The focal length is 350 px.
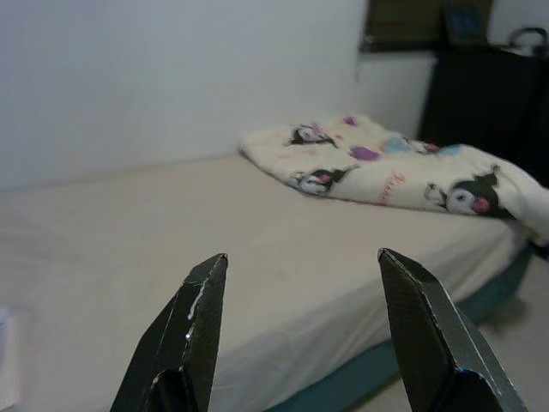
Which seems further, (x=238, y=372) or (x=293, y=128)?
(x=293, y=128)

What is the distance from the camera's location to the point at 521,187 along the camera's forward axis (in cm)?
90.6

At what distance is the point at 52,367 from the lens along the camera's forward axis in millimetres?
521

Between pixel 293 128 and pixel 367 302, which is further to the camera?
pixel 293 128

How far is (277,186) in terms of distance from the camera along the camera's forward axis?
1.100m

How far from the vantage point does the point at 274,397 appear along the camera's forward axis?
2.029 ft

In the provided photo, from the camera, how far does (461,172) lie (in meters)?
0.960

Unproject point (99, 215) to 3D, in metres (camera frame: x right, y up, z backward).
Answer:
(-0.465, -0.025, -0.920)

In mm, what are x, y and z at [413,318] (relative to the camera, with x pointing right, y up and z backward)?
(34, -28, -86)

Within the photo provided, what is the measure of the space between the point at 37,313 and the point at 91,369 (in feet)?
0.605

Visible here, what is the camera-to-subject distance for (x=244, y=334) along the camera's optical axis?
59.1cm

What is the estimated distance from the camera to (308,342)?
0.634m

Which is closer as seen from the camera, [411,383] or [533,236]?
[411,383]

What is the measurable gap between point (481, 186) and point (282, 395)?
719mm

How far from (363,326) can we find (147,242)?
51.7 centimetres

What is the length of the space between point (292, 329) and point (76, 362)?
0.344 m

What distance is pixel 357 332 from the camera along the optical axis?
695 mm
